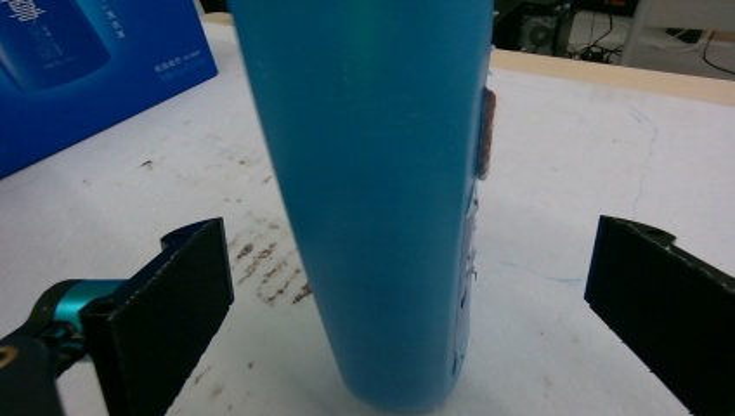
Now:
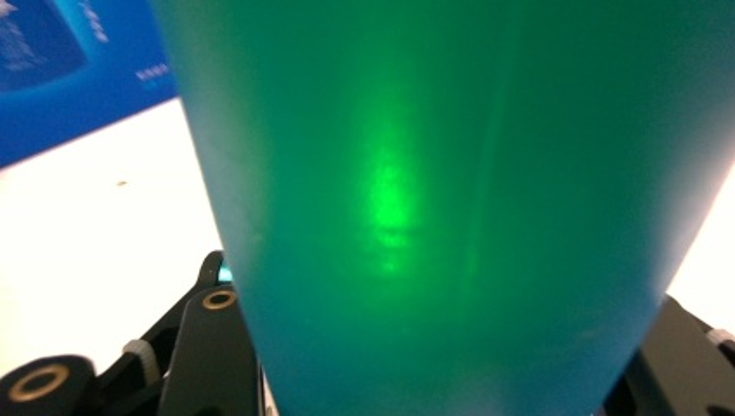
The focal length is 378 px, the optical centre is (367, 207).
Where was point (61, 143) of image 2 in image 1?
[91, 133]
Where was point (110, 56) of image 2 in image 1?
[129, 52]
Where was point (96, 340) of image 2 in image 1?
hidden
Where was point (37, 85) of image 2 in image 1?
[68, 81]
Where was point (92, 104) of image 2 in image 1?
[116, 97]
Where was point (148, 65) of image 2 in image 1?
[165, 58]
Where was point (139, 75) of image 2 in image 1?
[157, 69]
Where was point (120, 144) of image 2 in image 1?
[143, 131]
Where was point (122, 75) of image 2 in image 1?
[141, 70]
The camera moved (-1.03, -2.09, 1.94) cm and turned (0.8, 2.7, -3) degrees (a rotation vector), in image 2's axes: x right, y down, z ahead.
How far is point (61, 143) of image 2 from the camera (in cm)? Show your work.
Same point in image 1: (91, 133)
Lens distortion: small
With the camera's turn undone = (91, 133) rotated by (-0.8, -2.7, 3) degrees = (68, 121)
Parallax in y = 121 − 143 = -22 px
Pixels from centre = 121 − 207 = -86 px
Depth = (focal length × move down − pixels from centre × move ahead) / parallax = (378 × (-2.09) − (-86) × 1.94) / (-22) = (-790.02 − (-166.84)) / (-22) = -623.18 / (-22) = 28.3 cm
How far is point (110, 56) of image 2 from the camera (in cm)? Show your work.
Same point in image 1: (129, 52)
Lens distortion: small
With the camera's turn undone = (129, 52) rotated by (-0.8, -2.7, 3) degrees = (114, 40)
Parallax in y = 40 − 56 = -16 px
Pixels from centre = 40 − 207 = -167 px
Depth = (focal length × move down − pixels from centre × move ahead) / parallax = (378 × (-2.09) − (-167) × 1.94) / (-16) = (-790.02 − (-323.98)) / (-16) = -466.04 / (-16) = 29.1 cm
